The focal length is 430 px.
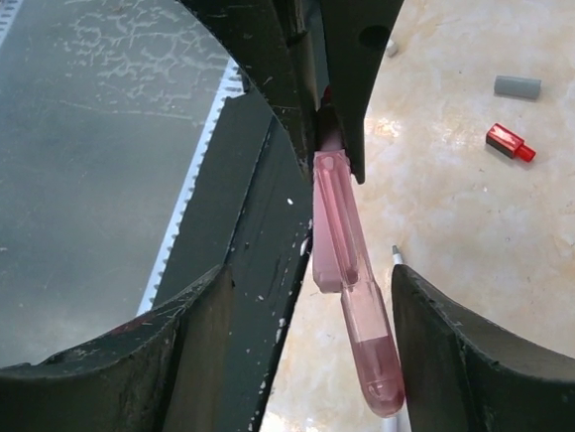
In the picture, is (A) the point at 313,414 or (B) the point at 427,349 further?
(A) the point at 313,414

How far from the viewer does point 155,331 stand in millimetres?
91

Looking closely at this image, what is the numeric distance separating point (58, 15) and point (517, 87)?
1.712ft

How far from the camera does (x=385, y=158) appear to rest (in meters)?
0.325

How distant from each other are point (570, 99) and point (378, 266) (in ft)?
0.587

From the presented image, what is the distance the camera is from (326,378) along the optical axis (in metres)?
0.295

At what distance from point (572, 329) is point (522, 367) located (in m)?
0.231

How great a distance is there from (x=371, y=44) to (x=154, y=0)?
446mm

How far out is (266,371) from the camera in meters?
0.313

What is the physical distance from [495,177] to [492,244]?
4.9 centimetres

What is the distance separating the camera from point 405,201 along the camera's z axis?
309 millimetres

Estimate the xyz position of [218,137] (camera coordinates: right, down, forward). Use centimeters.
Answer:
(-6.0, -6.9, 38.6)

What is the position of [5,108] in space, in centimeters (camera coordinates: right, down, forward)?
(-32.4, -12.4, 52.0)

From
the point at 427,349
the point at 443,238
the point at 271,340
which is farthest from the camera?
the point at 271,340

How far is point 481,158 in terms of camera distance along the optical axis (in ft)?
0.970

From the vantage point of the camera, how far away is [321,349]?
30.2 cm

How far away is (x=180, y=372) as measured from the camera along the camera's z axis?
3.60 inches

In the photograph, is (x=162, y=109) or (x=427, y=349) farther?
(x=162, y=109)

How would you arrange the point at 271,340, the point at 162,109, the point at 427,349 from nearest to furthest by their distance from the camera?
the point at 427,349 < the point at 271,340 < the point at 162,109

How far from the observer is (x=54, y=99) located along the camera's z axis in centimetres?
49.0

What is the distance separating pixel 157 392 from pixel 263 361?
24.8cm

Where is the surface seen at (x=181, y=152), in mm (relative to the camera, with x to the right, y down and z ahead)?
(-95, -58, 398)

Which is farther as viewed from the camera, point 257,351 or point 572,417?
point 257,351
